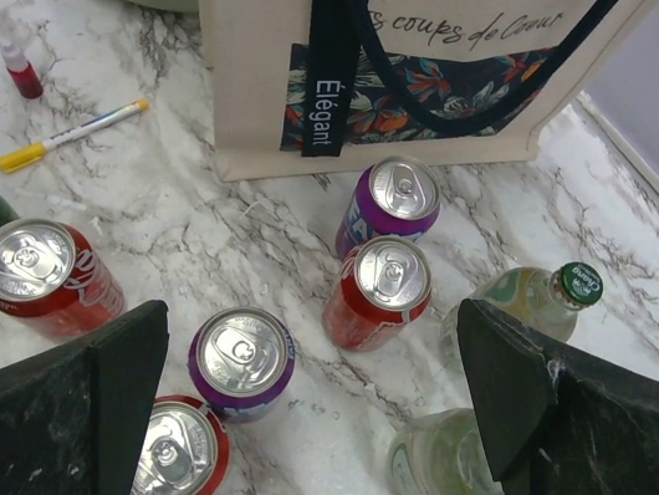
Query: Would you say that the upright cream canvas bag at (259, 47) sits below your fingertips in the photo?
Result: no
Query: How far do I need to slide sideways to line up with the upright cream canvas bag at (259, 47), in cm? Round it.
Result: 4 to the left
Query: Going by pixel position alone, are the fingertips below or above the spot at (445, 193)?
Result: below
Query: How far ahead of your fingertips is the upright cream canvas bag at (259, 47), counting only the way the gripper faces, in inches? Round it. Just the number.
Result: 10
